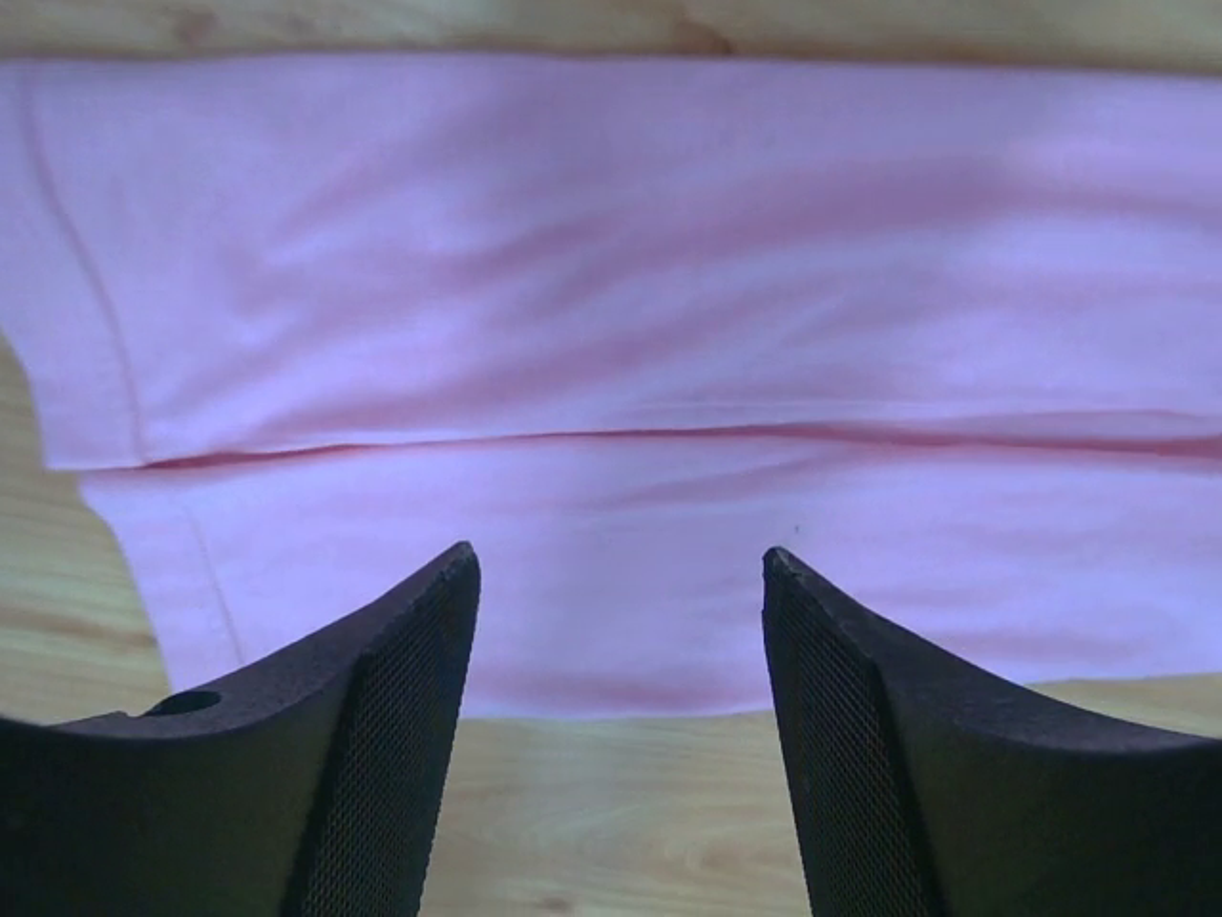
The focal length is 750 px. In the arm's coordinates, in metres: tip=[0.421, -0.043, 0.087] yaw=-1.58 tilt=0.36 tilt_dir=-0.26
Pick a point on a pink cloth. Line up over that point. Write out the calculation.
Pink cloth: pixel (631, 325)
Where the gripper would land: (597, 408)
Gap right in the image ≈ 0.010 m
Gap up in the image ≈ 0.025 m
Image right, in the arm's axes = (cos(yaw), sin(yaw)) = (cos(-1.58), sin(-1.58)) = (-0.009, -1.000)
Image up, in the arm's axes = (-sin(yaw), cos(yaw)) = (1.000, -0.009)
Move = gap right * image right + gap up * image up = 0.010 * (-0.009, -1.000) + 0.025 * (1.000, -0.009) = (0.025, -0.010) m
New position = tip + move = (0.421, -0.043) + (0.025, -0.010) = (0.446, -0.053) m
Length of the move = sqrt(0.025^2 + (-0.010)^2) = 0.027 m
Lined up before the move (within 0.02 m)? 0.027 >= 0.02, so no
